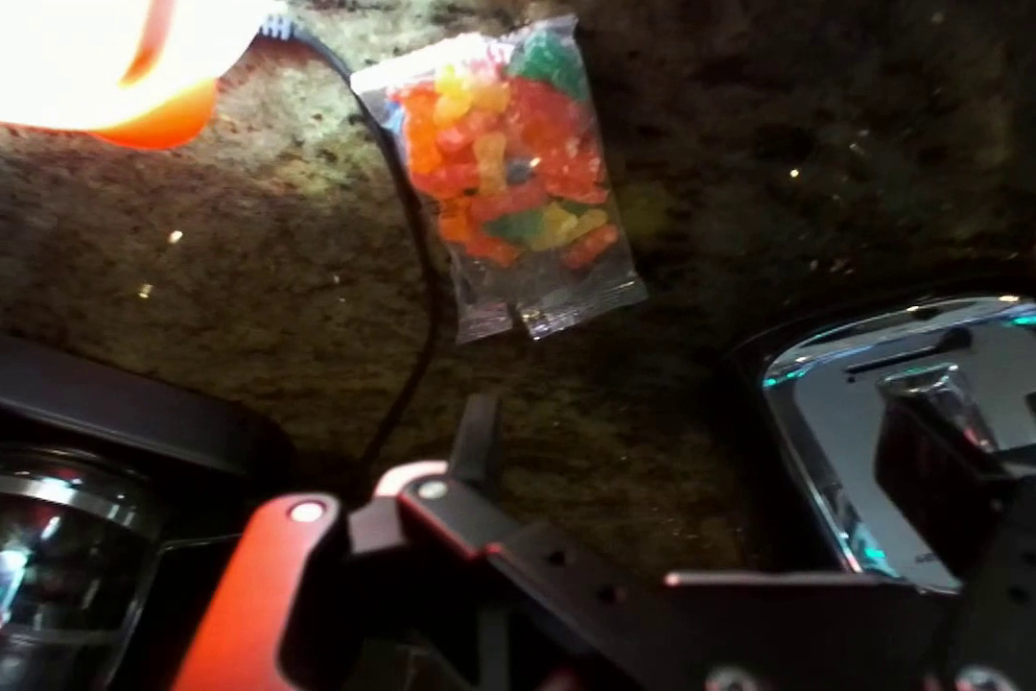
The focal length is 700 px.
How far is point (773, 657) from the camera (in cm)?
8.2
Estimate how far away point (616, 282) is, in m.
0.341
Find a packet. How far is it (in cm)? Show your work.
Position in the image: (478, 102)
Endpoints: (425, 212), (601, 150)
Apparent size = sqrt((601 - 425)**2 + (212 - 150)**2) = 187 px
Physical size ~ 7.7 cm
Distance from the camera = focal length * physical size / apparent size = 700 * 7.7 / 187 = 28.8 cm
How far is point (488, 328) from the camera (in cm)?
33.9
